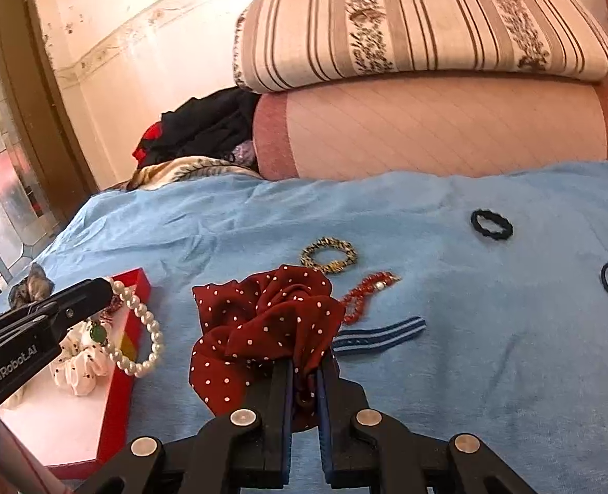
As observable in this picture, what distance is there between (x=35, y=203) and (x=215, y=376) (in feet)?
4.062

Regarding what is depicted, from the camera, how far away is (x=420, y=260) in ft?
1.015

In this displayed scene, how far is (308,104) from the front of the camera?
0.561 meters

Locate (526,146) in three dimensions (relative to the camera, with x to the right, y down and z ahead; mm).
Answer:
(387, -184, 442)

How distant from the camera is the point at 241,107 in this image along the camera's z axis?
713 mm

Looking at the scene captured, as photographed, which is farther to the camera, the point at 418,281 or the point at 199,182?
the point at 199,182

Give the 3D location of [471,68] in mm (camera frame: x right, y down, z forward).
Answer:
(272, -298, 413)

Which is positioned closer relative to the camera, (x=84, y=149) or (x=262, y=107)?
(x=262, y=107)

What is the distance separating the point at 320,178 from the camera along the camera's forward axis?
59.8 cm

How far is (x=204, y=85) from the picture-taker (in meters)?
0.867

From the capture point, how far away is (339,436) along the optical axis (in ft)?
0.223

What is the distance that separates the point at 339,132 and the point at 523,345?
465 millimetres

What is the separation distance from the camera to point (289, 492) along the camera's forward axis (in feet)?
0.501

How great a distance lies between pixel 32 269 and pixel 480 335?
1.647ft

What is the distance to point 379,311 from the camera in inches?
10.62

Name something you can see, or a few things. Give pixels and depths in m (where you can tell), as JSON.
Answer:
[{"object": "pearl bracelet", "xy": [143, 327]}, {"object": "blue bedspread", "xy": [511, 381], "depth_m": 0.178}, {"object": "red tray", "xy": [125, 381], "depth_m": 0.232}, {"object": "red polka-dot scrunchie", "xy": [263, 323], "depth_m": 0.114}]

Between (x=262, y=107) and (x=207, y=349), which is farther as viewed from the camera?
(x=262, y=107)

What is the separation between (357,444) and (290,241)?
335mm
